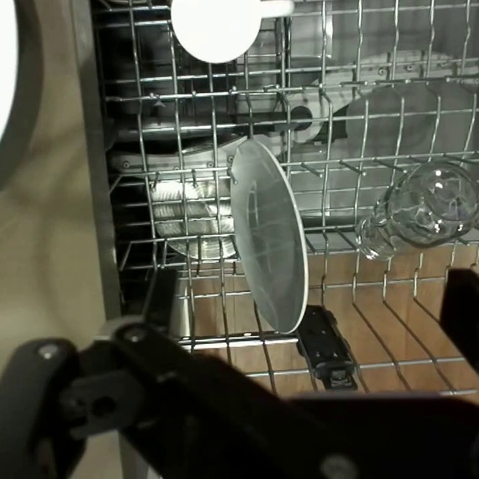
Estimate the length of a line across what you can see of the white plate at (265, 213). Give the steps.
Real size ≈ 19.4 cm
Edge pixels: (249, 139), (289, 332)
Size in pixels = √((289 − 249)² + (332 − 139)²) = 197 px
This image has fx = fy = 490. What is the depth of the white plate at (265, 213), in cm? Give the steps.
Depth = focal length × real size / size in pixels = 490 × 19.4 / 197 = 48.3 cm
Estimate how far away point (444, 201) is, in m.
0.451
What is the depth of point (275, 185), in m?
0.457
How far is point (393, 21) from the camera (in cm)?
55.6
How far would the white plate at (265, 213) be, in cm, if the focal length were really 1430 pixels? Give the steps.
Depth = focal length × real size / size in pixels = 1430 × 19.4 / 197 = 140.8 cm
